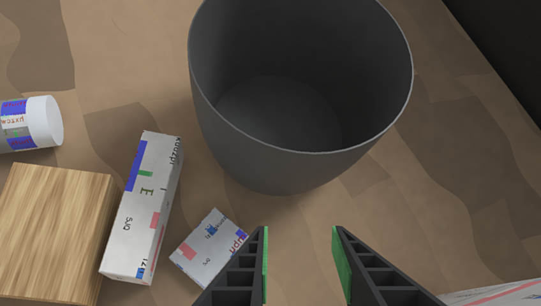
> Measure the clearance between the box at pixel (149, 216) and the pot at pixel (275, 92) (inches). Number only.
0.7
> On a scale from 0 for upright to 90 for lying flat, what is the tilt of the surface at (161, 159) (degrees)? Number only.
90
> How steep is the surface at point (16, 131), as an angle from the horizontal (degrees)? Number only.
43
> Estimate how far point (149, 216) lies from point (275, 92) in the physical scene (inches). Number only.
7.4
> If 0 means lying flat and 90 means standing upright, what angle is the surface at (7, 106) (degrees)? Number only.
15
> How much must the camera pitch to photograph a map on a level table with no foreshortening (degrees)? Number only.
25
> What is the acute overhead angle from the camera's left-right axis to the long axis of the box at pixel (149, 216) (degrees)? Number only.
82
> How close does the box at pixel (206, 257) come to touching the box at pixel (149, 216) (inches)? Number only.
0.4
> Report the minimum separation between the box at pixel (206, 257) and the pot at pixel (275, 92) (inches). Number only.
1.2
